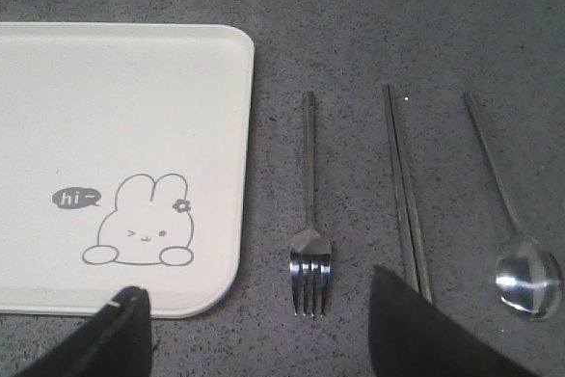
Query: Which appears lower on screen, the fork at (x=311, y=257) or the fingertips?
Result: the fingertips
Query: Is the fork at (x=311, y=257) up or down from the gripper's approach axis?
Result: down
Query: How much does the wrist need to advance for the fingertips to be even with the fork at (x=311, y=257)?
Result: 14.9 centimetres
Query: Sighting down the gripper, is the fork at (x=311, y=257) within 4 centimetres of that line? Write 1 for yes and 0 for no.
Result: 0
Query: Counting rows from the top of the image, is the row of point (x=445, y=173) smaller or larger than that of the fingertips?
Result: smaller
